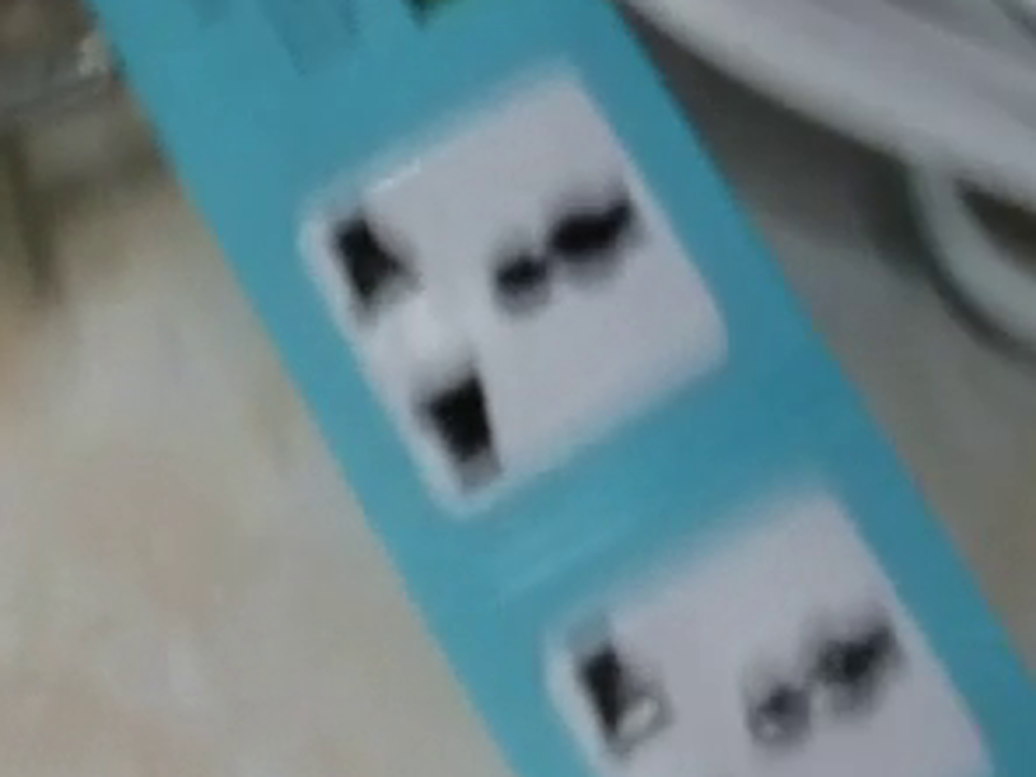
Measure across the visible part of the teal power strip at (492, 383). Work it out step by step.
True size ~ 4.8 cm
Edges: (346, 473), (750, 227)
Apparent size = sqrt((750 - 346)**2 + (473 - 227)**2) = 473 px
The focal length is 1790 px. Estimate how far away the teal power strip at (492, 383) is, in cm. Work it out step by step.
Distance = focal length * true size / apparent size = 1790 * 4.8 / 473 = 18.2 cm
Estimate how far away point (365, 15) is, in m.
0.187
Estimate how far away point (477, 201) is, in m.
0.182
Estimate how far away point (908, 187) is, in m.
0.213
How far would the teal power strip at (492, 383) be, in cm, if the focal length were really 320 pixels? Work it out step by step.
Distance = focal length * true size / apparent size = 320 * 4.8 / 473 = 3.2 cm
